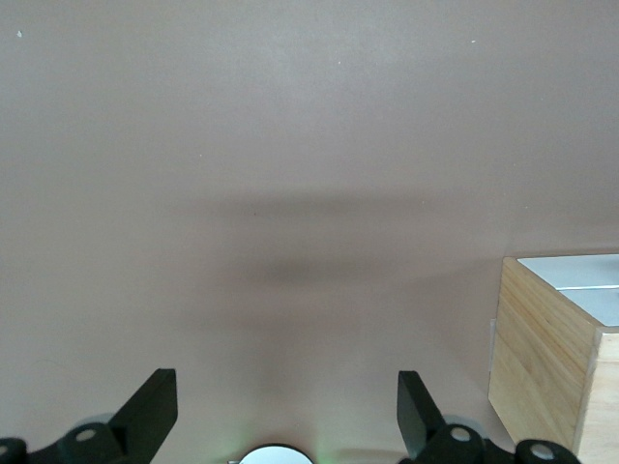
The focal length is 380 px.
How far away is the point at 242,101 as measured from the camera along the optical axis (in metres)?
0.485

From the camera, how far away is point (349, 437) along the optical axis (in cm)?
66.3

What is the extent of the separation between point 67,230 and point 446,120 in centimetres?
55.7

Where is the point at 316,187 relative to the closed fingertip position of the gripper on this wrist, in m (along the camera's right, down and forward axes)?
(0.016, -0.130, 0.355)

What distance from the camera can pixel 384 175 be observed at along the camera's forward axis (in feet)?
1.682

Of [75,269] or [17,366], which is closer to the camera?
[75,269]

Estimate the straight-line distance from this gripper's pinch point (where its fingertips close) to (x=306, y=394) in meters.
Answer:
0.514

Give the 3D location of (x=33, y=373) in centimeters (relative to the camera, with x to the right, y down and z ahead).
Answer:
(-47.3, 23.3, 63.0)

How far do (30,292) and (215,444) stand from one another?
40.3cm

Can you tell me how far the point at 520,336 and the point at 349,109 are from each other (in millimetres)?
388

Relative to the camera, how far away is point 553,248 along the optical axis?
1.783 feet

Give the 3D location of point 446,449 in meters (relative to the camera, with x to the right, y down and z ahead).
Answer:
(0.035, 0.056, 0.098)

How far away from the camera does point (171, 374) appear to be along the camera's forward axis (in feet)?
0.510

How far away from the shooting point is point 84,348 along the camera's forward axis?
24.10 inches

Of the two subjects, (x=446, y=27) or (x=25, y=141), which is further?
(x=25, y=141)

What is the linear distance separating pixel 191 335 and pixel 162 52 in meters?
0.413

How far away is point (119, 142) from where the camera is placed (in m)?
0.505

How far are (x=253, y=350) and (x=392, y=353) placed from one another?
22.4 centimetres

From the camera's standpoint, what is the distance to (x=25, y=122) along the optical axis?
49.8 cm

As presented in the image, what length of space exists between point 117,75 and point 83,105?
63mm

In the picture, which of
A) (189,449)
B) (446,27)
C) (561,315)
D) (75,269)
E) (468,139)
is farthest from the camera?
(189,449)

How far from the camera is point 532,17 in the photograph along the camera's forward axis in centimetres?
44.9

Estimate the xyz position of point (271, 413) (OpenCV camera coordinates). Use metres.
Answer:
(-0.072, 0.308, 0.649)

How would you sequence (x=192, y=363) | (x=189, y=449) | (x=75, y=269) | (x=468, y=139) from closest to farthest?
(x=468, y=139) → (x=75, y=269) → (x=192, y=363) → (x=189, y=449)

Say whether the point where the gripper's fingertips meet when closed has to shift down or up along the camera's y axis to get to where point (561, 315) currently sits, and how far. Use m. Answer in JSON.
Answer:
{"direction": "down", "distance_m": 0.028}

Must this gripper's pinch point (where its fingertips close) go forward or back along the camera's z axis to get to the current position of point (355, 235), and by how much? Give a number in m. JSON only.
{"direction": "forward", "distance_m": 0.377}
